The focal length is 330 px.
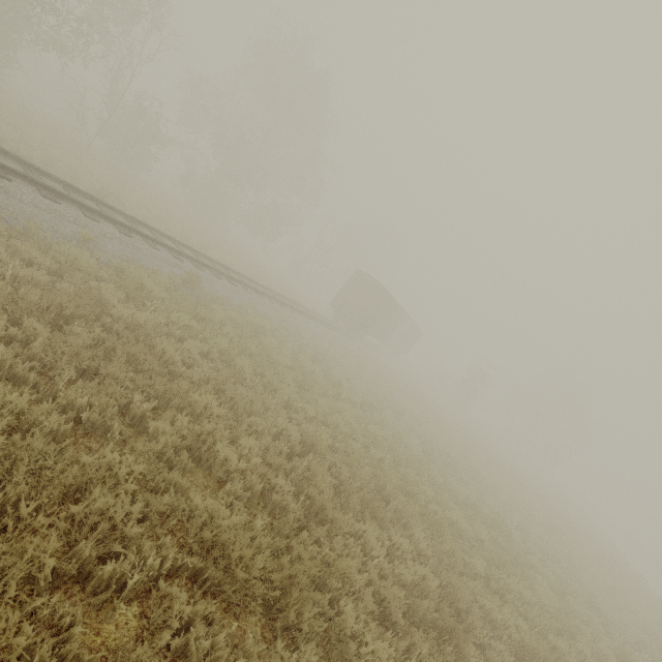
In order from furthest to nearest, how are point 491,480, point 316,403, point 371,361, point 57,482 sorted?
point 371,361, point 491,480, point 316,403, point 57,482

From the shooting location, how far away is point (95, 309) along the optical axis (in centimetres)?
584

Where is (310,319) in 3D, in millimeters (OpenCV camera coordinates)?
(-1323, -781, 21719)

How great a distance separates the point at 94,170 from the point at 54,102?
27.0 meters

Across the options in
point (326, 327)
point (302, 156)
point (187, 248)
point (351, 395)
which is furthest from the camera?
point (302, 156)

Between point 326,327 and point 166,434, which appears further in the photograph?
point 326,327

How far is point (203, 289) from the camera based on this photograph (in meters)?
11.8

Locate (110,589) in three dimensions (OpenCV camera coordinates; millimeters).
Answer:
(-1968, 2299, 2949)

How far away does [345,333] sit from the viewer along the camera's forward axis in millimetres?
27094

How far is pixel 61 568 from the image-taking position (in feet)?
9.18

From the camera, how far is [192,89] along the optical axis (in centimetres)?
2853

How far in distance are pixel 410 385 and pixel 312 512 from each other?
83.3 ft

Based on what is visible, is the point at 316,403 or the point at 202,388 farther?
the point at 316,403

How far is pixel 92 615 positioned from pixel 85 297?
16.6 ft

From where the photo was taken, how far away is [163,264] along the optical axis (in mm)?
10906

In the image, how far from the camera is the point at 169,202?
25.2 metres

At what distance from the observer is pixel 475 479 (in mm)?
15445

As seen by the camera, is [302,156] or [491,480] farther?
[302,156]

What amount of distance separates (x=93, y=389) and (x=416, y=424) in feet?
47.9

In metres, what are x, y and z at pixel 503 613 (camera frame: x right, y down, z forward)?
(3.29, 5.40, 6.32)

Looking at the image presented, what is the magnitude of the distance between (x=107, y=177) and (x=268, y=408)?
1863 centimetres
